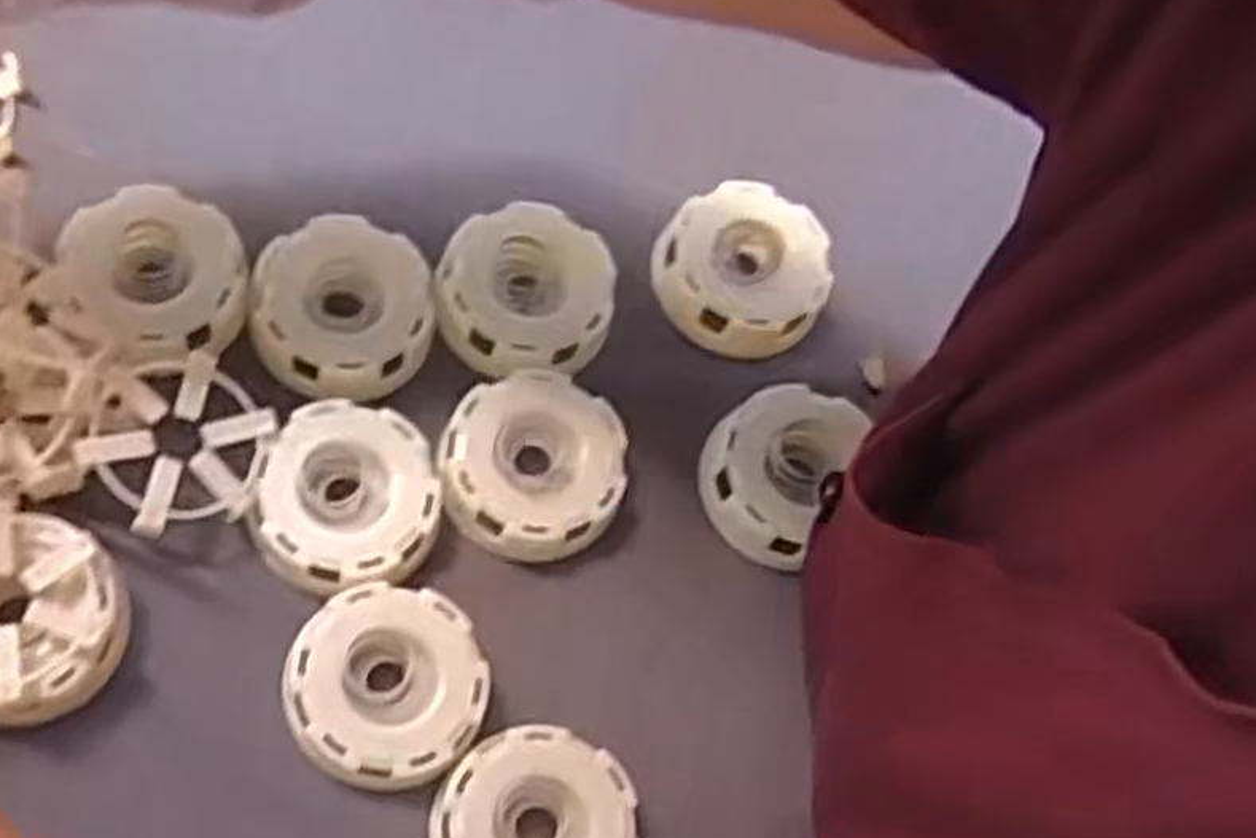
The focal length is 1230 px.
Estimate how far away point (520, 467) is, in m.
0.431
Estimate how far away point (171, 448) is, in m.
0.407
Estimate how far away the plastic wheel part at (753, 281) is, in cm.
47.9
